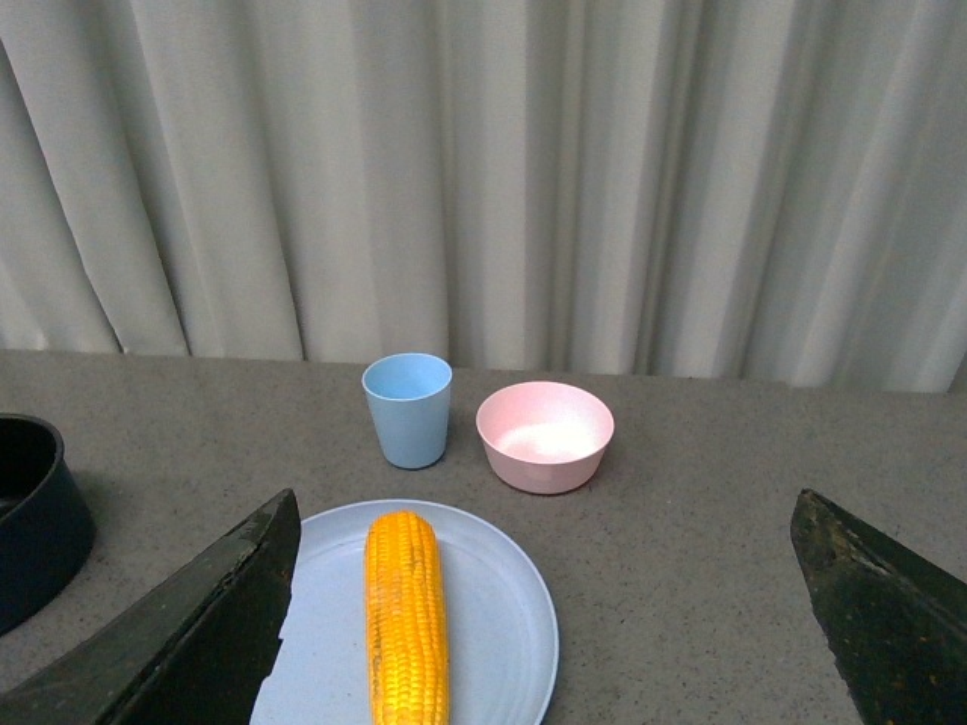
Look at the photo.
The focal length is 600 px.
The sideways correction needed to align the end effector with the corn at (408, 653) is 4.9 centimeters left.
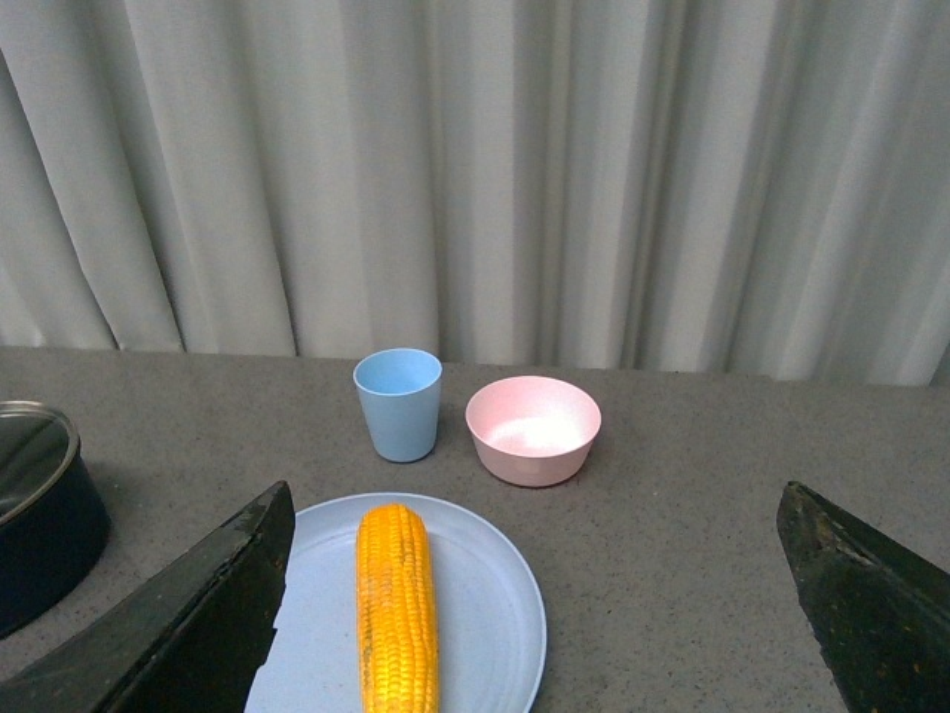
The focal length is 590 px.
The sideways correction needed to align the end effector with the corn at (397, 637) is 5.2 centimeters left.
